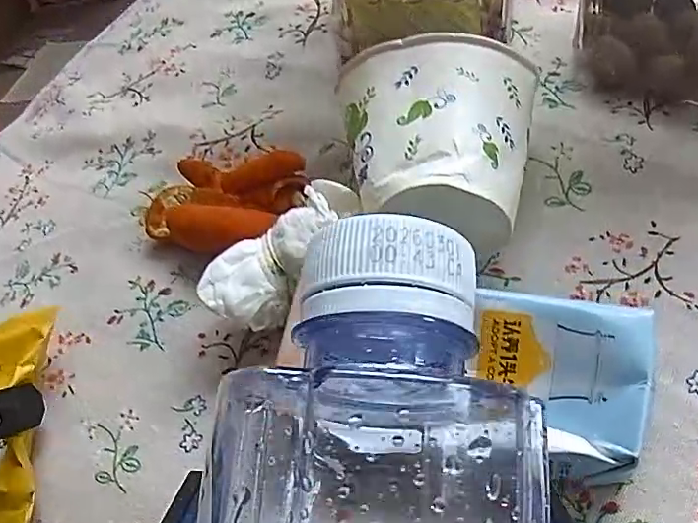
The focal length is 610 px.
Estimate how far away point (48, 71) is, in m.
0.93
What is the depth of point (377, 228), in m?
0.12
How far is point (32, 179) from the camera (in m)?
0.33
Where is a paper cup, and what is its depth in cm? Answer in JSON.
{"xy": [438, 110], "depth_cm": 20.7}
